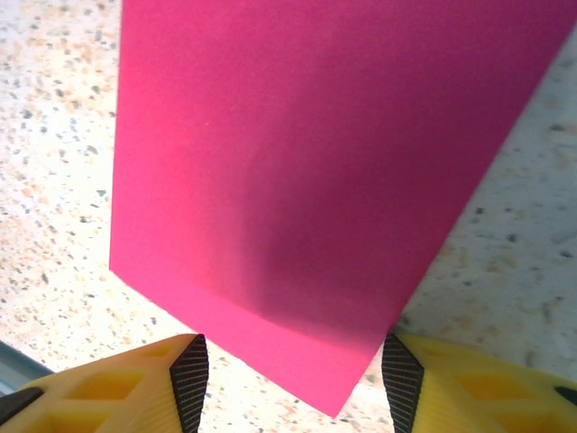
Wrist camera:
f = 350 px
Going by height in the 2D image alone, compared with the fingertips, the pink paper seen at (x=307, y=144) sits higher.
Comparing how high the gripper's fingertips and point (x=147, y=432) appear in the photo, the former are higher.
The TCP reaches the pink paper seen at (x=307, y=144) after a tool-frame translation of 0 centimeters right, 5 centimeters up and 1 centimeter forward.
